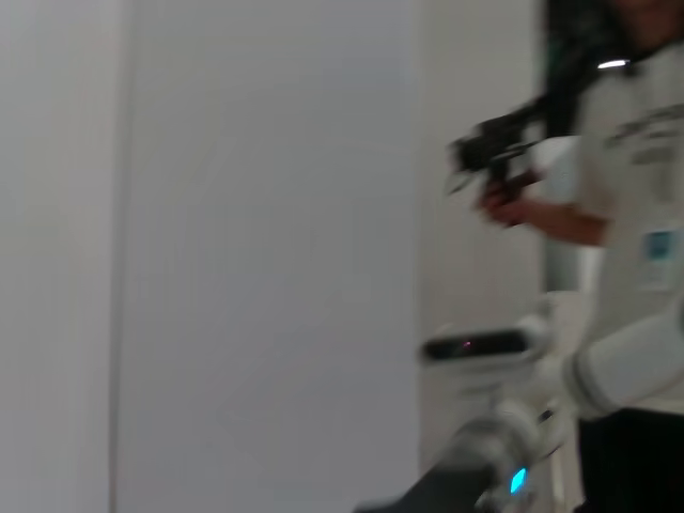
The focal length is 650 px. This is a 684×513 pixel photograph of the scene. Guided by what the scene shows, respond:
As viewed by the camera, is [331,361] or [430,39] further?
[430,39]

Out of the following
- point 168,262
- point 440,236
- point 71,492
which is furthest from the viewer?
point 440,236

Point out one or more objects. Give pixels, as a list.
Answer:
- white shirt [630, 161]

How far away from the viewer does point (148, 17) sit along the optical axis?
88.2 cm

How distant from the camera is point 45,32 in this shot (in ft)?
2.370

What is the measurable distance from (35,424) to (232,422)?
0.230 meters

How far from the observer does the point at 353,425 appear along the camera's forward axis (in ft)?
2.651

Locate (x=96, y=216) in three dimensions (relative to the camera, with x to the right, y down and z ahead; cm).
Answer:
(-29.6, -5.4, 81.5)

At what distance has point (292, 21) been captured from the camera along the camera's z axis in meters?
0.875

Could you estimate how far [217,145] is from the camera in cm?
86.0

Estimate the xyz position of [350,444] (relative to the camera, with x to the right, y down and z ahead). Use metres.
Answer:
(0.019, 0.228, 0.805)

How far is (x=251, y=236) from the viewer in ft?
2.766

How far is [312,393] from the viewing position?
0.814 m

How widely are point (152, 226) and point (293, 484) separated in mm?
374

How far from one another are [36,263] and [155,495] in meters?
0.323

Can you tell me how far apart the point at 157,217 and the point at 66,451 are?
0.994 feet

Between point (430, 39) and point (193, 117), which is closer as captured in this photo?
point (193, 117)

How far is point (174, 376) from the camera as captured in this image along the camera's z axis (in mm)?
824
